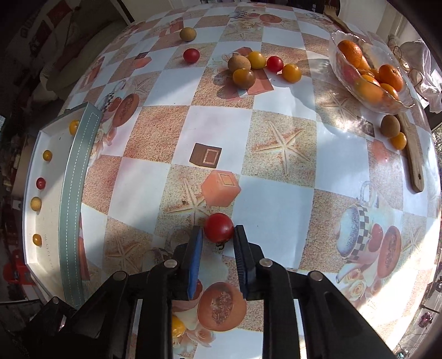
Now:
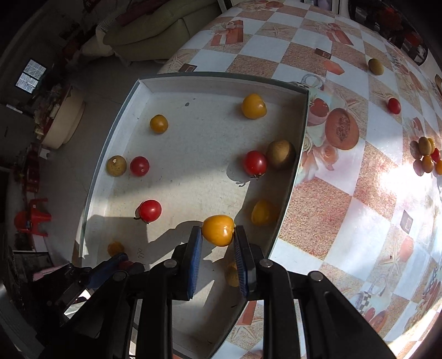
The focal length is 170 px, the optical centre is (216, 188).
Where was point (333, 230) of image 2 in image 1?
[110, 189]
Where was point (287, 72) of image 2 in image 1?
[107, 89]
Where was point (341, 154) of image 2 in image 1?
[118, 130]
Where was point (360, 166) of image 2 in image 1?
[132, 129]
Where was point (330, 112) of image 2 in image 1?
[121, 103]
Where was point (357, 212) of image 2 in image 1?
[127, 168]
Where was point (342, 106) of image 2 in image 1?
[131, 92]
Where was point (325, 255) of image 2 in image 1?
[107, 210]
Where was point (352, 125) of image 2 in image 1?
[133, 102]
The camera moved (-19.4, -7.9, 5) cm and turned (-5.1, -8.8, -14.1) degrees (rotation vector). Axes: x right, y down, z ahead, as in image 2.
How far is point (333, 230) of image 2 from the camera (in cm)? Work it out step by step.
Match in image 1: (110, 189)
Lens distortion: too large to triangulate
Depth: about 12.6 cm
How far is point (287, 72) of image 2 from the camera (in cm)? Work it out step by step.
Match in image 1: (107, 89)
Lens distortion: too large to triangulate
Depth: about 16.4 cm
